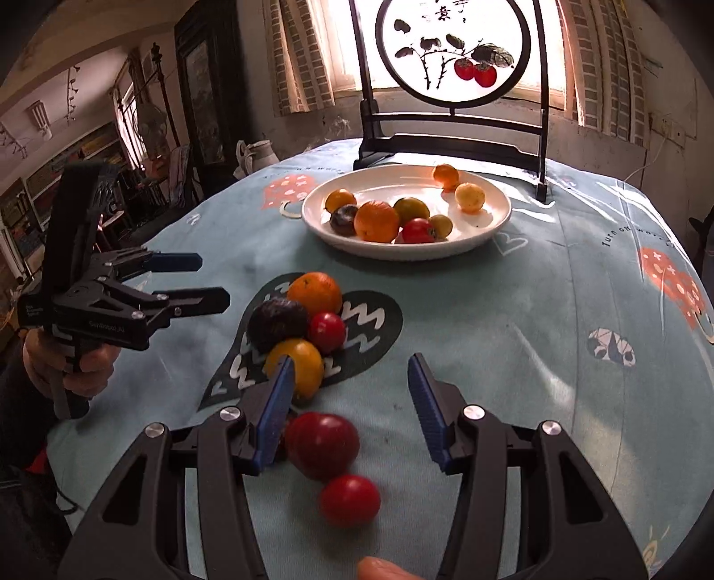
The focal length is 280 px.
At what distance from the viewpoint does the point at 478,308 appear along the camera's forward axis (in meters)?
0.20

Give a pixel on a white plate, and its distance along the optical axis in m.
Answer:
[500, 223], 0.231 m

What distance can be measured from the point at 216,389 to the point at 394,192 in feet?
1.12

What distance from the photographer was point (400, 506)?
10.9cm

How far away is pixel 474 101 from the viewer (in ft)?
1.15

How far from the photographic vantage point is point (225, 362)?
0.657 ft

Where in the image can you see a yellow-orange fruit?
(297, 366)

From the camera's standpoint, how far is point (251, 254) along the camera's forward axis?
1.033 feet

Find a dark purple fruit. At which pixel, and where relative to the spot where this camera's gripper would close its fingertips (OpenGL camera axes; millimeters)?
(277, 324), offset (-48, 16, -34)

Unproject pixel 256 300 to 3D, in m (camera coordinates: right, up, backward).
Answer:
(-0.094, -0.009, -0.255)

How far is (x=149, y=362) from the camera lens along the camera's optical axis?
0.21 m

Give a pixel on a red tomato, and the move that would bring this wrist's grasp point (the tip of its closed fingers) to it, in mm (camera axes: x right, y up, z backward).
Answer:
[350,500], offset (-2, -58, 31)

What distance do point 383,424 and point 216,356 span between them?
5.81 inches

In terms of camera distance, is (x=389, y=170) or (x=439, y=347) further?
(x=389, y=170)

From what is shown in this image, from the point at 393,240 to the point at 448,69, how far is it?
368 mm

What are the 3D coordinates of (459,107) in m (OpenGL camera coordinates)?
(0.185, 0.322, -0.376)

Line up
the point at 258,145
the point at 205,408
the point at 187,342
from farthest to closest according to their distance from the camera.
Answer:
the point at 258,145
the point at 187,342
the point at 205,408

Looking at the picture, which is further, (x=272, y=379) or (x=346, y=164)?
(x=346, y=164)

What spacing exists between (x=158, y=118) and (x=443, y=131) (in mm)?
2217

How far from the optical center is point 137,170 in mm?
2526

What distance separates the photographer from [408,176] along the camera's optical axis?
0.40 meters

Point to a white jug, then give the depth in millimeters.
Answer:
(259, 154), 986 millimeters

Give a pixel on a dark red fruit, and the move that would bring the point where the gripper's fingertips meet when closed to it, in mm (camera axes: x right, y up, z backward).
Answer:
(324, 444), offset (-15, -37, 13)
